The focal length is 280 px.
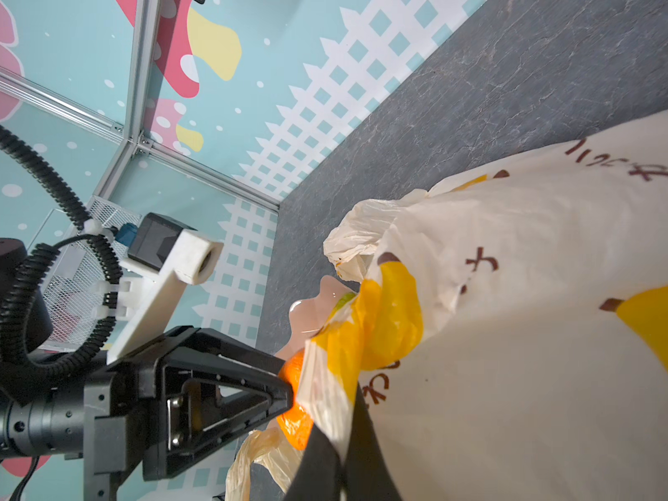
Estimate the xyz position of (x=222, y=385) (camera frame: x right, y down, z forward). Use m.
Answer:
(-0.069, 0.078, 0.180)

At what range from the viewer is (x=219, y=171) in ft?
2.817

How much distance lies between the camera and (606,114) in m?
0.239

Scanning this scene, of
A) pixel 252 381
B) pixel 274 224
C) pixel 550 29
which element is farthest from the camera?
pixel 274 224

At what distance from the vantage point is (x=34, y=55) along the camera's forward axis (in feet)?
1.940

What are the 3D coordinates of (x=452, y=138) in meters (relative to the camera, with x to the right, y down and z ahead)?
(0.166, -0.147, 0.382)

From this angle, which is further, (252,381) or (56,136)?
(56,136)

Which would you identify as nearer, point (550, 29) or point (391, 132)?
point (550, 29)

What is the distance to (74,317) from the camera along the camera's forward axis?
0.556 m

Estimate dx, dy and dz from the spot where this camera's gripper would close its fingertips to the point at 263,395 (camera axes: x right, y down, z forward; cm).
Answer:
(-4.8, 4.1, 9.2)

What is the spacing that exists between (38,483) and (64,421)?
55.7cm

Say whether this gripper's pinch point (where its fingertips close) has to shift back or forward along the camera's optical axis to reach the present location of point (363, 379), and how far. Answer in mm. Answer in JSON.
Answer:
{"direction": "forward", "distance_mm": 72}

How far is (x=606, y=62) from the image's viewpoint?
0.250 meters

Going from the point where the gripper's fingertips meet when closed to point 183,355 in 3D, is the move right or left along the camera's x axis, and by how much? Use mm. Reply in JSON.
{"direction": "left", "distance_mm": 95}

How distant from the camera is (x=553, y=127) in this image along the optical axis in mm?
274

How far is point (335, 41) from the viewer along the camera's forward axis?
1.688ft

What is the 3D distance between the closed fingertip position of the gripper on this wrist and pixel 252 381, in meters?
0.108

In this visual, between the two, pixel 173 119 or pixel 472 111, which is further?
pixel 173 119

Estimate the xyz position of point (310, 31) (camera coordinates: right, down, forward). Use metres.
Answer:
(-0.043, -0.377, 0.504)

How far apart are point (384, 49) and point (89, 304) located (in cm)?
73.5

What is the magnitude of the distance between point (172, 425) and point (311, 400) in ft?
0.454

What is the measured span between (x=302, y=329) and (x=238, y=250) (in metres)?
0.474

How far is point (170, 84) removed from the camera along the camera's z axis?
625 mm

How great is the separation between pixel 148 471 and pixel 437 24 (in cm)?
64.5

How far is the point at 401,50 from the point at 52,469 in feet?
3.098

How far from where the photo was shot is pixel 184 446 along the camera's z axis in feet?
0.569

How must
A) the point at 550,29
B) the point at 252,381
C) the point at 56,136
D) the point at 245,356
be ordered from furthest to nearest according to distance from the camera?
the point at 56,136 > the point at 550,29 > the point at 245,356 > the point at 252,381
